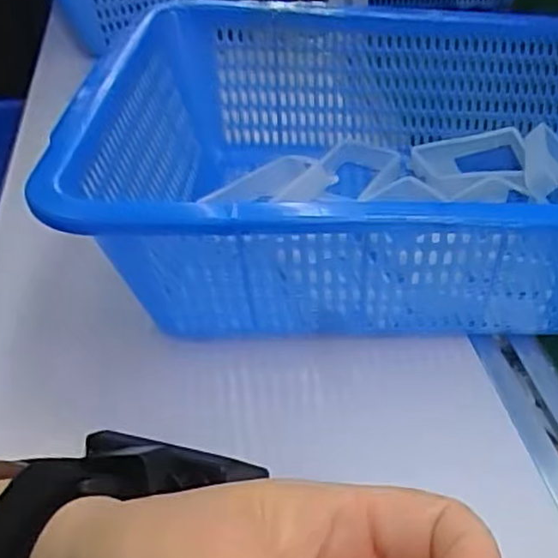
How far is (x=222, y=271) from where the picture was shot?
361 millimetres

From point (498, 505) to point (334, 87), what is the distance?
1.237 ft

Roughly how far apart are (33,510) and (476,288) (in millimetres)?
249

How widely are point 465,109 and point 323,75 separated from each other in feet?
0.40

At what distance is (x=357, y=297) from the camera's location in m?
0.37

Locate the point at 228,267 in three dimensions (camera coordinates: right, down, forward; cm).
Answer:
(-2.3, -0.5, 35.5)

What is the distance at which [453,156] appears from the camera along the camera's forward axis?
0.56m

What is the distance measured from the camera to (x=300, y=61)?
57.0 cm

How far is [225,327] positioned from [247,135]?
0.24m

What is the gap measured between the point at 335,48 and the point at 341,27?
0.70 inches

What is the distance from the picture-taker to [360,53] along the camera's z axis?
0.56 metres

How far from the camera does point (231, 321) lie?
0.40 m

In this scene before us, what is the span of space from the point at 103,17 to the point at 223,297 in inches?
20.08

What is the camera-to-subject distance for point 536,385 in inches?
14.93

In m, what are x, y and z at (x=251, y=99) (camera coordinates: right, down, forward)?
(-0.017, -0.148, 0.584)

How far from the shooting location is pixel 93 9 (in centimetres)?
77.2

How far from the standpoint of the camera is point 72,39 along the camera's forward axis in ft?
2.67

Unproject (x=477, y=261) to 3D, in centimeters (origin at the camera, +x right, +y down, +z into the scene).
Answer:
(10.6, -0.9, 34.1)
